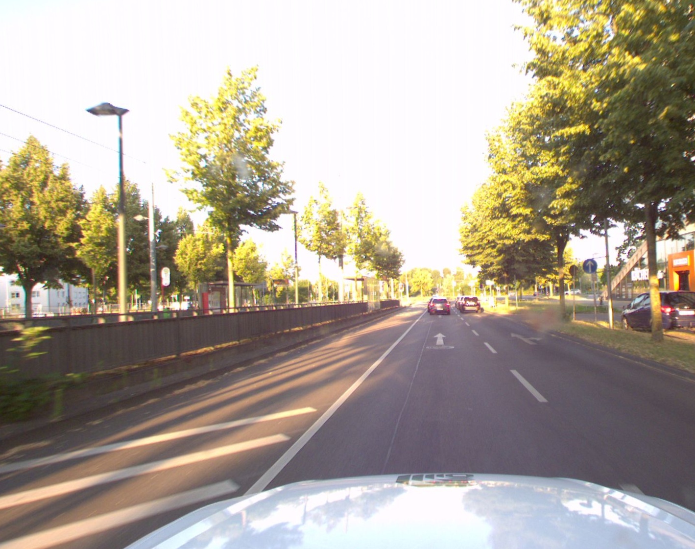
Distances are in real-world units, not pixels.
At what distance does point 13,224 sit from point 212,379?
31617 mm

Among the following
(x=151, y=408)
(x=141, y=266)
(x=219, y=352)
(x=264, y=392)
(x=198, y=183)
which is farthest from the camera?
(x=141, y=266)

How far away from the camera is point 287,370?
10.5m

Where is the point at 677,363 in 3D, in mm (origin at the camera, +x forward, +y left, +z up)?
(8339, -6508, -1717)

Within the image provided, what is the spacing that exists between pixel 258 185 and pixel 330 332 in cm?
760

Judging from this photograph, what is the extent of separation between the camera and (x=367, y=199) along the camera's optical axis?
34312 mm

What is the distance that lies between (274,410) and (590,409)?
4309mm

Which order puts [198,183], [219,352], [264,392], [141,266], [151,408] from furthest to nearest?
[141,266] > [198,183] > [219,352] > [264,392] > [151,408]

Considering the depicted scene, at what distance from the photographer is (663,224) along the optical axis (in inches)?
546

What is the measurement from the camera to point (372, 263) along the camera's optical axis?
42.5 meters

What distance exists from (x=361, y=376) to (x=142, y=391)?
366 cm

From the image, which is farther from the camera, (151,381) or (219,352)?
(219,352)

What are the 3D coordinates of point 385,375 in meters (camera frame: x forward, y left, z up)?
(9.20, -0.80, -1.96)

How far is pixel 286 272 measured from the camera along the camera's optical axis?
55.5m

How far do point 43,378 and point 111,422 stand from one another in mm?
981

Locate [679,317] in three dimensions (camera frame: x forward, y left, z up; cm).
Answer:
(1458, -1139, -142)

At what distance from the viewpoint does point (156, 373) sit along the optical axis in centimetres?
926

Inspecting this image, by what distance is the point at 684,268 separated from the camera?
32.1m

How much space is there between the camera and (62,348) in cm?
746

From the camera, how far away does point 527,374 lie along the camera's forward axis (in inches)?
340

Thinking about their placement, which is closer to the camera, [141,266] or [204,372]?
[204,372]

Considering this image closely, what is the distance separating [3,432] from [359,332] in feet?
51.4
